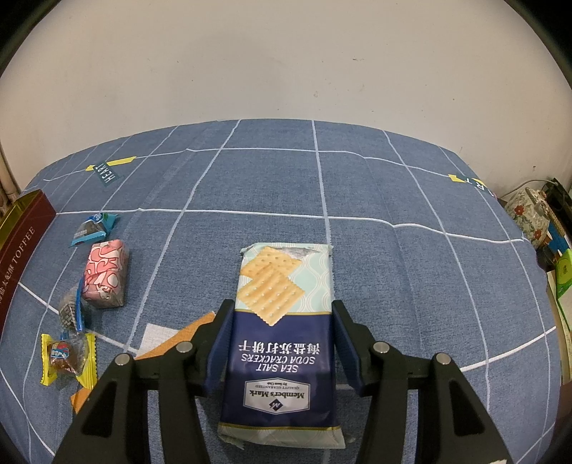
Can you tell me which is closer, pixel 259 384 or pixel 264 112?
pixel 259 384

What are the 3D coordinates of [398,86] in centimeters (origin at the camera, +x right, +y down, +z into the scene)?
(19.7, -27.2, 26.1)

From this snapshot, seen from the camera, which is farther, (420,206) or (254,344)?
(420,206)

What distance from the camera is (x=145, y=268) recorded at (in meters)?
0.145

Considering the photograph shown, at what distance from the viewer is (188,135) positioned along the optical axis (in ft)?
1.014

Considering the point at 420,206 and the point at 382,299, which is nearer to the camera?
the point at 382,299

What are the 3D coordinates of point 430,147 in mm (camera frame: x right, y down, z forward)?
(277, -184, 309)

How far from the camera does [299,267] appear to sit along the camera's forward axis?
127mm

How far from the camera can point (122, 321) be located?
116mm

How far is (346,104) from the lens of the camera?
305 millimetres

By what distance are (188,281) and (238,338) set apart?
0.209 feet

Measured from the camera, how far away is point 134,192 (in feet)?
0.688

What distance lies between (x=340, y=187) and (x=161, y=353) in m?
0.207

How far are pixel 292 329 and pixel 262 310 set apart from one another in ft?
0.061

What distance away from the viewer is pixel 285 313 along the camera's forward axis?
108 millimetres

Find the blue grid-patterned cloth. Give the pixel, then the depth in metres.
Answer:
[375, 186], 0.214 metres

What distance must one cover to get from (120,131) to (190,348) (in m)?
0.523

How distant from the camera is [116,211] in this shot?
0.621 feet
